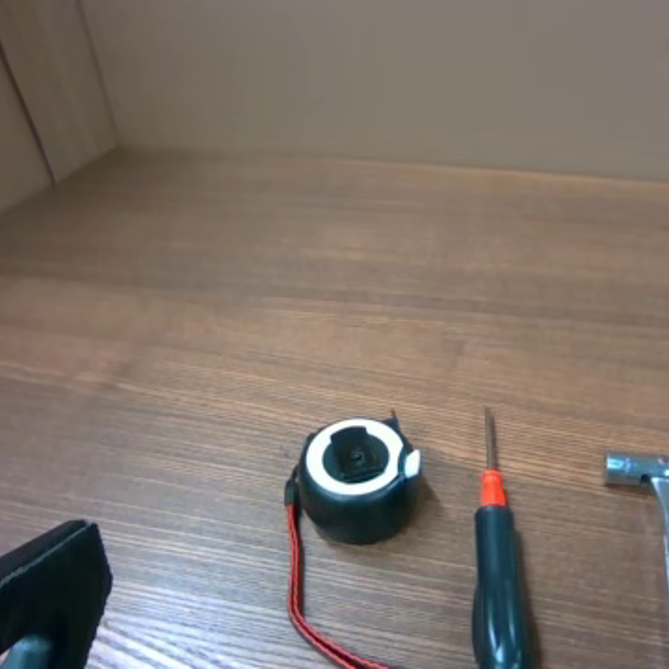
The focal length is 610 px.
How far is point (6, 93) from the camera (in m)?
0.557
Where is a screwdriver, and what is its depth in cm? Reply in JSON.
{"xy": [500, 640], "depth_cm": 21.8}
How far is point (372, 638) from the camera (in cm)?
24.0
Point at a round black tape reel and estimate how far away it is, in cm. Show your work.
Location: (361, 461)
Opposite edges: (359, 419), (359, 543)
Size in the image = 543 − 419 = 124 px
True size ≈ 5.6 cm
Distance = focal length × true size ÷ size in the image = 610 × 5.6 ÷ 124 = 27.5 cm
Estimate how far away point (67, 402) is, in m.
0.358
